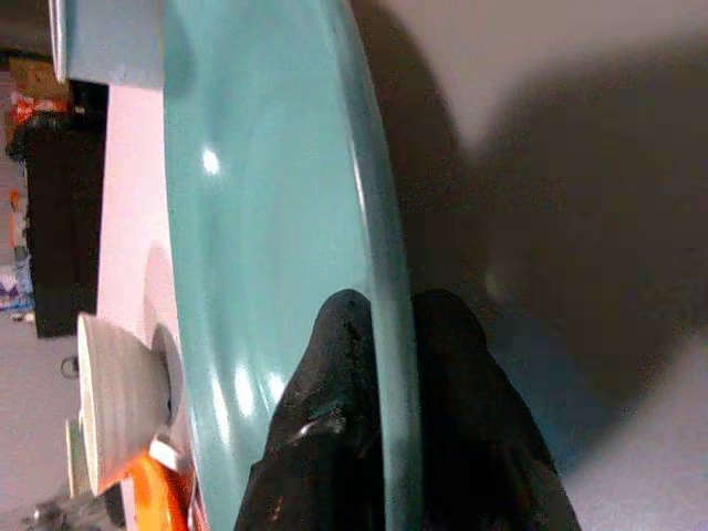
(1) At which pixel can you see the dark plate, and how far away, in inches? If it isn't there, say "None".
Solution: None
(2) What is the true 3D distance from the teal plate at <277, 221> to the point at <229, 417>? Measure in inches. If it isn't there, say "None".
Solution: 3.9 inches.
